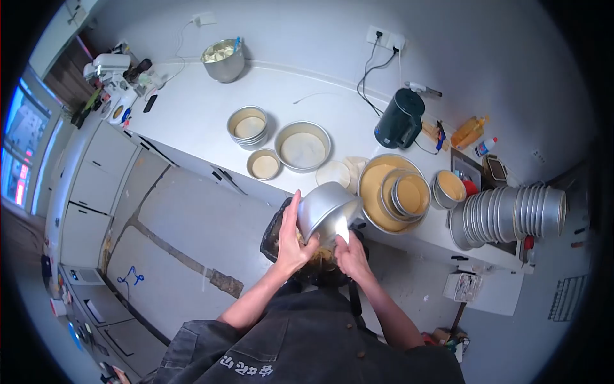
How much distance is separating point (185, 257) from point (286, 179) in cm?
134.1

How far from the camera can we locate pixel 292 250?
373mm

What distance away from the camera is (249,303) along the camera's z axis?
33.9 centimetres

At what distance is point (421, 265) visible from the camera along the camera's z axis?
1.392 meters

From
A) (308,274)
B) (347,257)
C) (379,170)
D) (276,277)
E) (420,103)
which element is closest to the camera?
(276,277)

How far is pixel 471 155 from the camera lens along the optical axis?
0.863 m

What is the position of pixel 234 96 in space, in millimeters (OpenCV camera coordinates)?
(-410, -548, 1051)

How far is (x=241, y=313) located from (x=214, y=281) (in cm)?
134.9

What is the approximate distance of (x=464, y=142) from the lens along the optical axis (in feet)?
2.611

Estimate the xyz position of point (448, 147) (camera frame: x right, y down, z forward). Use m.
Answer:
(0.794, -0.214, 0.840)

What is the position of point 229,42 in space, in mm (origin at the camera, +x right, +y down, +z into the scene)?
(-405, -802, 826)

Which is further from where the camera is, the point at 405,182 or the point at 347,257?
the point at 405,182

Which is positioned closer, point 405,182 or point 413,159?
point 405,182

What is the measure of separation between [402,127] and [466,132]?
18.77 inches

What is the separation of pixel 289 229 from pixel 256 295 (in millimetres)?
156

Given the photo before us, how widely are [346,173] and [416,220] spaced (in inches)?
13.28

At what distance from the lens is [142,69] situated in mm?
1121

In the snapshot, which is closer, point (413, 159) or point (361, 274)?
point (361, 274)

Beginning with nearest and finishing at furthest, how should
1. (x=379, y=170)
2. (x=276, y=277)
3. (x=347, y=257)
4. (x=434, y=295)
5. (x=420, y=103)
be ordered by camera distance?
(x=276, y=277)
(x=347, y=257)
(x=420, y=103)
(x=379, y=170)
(x=434, y=295)

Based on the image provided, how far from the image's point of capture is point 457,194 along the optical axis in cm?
68.1

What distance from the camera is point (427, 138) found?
2.799 ft

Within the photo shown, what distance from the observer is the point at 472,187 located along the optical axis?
0.795 metres

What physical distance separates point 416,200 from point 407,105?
0.372 metres
